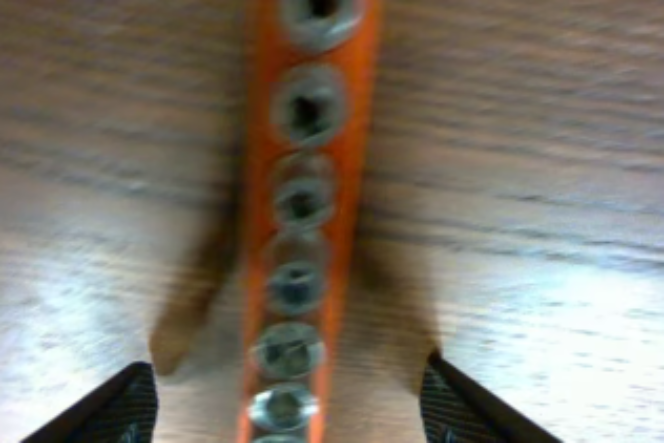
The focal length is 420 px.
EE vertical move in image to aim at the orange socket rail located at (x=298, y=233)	up
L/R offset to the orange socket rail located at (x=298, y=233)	right 0.2 centimeters
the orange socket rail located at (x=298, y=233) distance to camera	6.3 centimeters
